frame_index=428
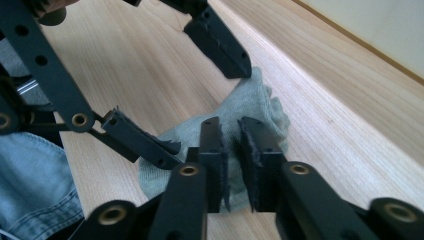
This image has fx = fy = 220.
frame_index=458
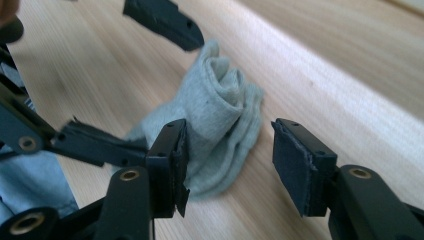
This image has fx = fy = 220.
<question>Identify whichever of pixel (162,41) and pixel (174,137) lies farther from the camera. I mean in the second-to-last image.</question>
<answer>Pixel (162,41)</answer>
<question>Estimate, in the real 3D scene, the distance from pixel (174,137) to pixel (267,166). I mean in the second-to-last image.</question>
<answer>About 2.2 in</answer>
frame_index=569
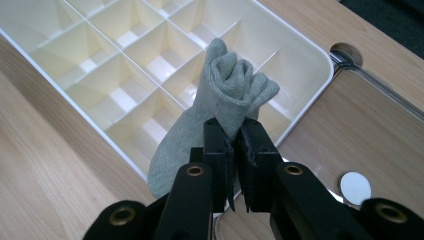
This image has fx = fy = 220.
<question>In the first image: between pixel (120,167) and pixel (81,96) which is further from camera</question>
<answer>Pixel (120,167)</answer>
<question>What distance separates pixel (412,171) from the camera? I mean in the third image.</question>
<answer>About 10.1 in</answer>
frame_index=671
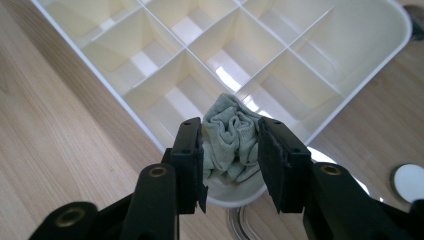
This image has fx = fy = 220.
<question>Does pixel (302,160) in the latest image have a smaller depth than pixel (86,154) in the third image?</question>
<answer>Yes</answer>
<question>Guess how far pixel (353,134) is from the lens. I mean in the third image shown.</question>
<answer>About 10.5 in</answer>
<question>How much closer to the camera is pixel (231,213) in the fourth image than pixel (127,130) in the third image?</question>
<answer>1.3 in</answer>
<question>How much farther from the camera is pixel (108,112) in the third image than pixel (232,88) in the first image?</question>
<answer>3.5 in</answer>
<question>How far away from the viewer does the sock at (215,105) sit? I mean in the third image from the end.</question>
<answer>About 3.2 in</answer>
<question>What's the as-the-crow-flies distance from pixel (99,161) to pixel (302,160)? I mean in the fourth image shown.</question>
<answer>About 7.6 in</answer>
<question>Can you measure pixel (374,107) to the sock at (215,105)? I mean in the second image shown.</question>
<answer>About 3.2 in</answer>
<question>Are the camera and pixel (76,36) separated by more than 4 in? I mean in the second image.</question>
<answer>Yes</answer>
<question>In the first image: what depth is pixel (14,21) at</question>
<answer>About 2.8 in</answer>
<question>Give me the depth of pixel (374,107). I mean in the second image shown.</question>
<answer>About 4.2 in</answer>
